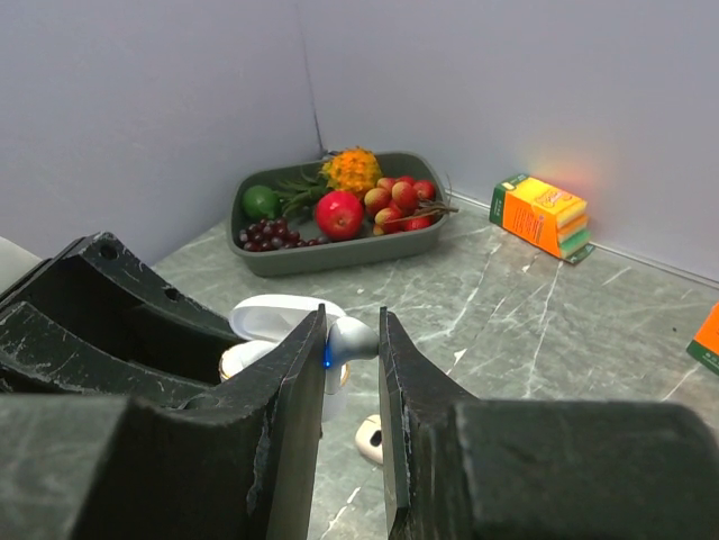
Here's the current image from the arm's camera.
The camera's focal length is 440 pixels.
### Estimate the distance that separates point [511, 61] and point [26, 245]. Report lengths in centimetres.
Approx. 74.2 cm.

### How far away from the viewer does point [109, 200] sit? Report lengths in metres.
Approx. 0.680 m.

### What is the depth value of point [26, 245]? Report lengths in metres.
Approx. 0.613 m.

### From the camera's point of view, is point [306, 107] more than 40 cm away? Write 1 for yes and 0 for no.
1

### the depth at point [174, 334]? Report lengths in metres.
Approx. 0.197 m.

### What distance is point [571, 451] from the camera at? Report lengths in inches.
Approx. 1.2 in.

